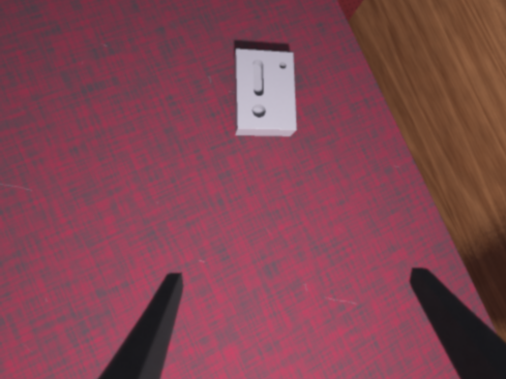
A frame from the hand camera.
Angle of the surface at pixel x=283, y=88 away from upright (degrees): 90 deg
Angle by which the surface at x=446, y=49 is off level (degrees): 90 deg
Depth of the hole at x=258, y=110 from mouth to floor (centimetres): 1.2 cm
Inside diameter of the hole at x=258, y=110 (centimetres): 1.6 cm
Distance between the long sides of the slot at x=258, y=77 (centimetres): 1.2 cm
